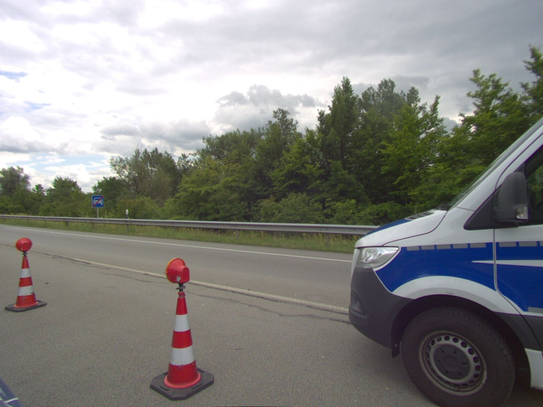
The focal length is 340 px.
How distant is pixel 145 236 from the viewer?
52.8ft

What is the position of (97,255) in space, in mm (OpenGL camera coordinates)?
(-5409, -1567, -10256)

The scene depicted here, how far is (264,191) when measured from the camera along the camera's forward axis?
21.4 meters

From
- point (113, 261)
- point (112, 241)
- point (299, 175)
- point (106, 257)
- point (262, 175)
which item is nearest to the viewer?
point (113, 261)

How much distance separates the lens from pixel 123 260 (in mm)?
9207

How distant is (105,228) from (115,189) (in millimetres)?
33585

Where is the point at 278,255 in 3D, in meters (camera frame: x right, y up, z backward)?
(0.18, -1.47, -9.77)

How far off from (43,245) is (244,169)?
12.6 metres

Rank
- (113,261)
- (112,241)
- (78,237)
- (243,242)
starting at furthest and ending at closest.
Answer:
(78,237)
(112,241)
(243,242)
(113,261)

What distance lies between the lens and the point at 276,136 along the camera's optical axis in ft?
72.2

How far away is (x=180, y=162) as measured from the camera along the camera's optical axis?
7812 cm

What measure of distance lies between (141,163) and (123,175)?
3580mm

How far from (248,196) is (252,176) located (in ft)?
4.33

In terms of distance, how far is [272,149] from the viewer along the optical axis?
21428mm

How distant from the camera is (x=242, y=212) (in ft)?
63.0

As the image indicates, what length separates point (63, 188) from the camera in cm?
5746

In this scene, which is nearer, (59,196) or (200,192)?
(200,192)

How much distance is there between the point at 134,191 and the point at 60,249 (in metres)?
41.5

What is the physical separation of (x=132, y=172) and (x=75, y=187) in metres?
21.5

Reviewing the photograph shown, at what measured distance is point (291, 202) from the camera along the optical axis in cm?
1600

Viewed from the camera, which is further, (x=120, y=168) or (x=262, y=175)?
(x=120, y=168)

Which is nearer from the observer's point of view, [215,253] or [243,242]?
[215,253]

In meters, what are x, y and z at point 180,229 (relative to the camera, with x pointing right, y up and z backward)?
(-4.96, -1.39, -18.19)
